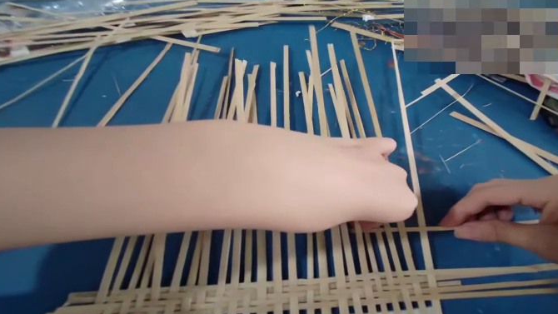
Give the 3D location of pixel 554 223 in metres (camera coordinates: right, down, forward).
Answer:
(0.149, 0.049, 0.119)

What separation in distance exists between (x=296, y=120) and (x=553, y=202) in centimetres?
20.4

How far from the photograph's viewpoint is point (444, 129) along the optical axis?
0.220m

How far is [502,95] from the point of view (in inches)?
9.02

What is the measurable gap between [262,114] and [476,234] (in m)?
0.217

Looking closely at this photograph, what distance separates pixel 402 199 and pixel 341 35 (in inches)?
12.07

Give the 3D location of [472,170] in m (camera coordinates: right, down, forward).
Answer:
(0.163, 0.015, 0.196)

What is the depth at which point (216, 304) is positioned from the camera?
17.9 cm

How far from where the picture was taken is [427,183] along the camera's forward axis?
0.638 feet

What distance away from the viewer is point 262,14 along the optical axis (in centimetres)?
34.5

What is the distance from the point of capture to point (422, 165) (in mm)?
206

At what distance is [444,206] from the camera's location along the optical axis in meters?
0.179

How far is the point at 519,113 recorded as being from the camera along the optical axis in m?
0.217

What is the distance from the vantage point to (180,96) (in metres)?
0.250

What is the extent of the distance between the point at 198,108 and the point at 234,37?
14.5cm

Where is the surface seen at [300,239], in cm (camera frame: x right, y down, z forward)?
(1.7, 7.9, 19.2)
